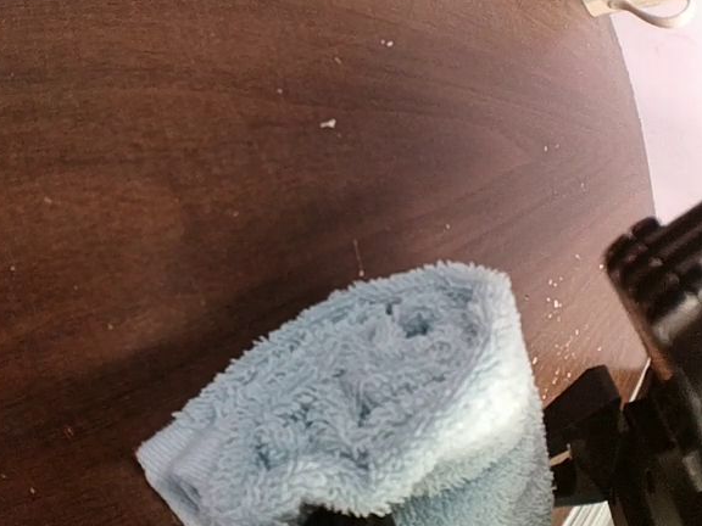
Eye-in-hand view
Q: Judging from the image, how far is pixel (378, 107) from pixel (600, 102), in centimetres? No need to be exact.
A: 32
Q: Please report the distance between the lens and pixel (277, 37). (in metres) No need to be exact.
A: 0.11
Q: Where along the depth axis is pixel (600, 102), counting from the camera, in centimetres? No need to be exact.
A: 33
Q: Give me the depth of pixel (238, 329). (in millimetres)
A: 95
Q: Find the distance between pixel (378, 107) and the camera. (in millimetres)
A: 129
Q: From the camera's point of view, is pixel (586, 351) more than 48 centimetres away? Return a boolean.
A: False
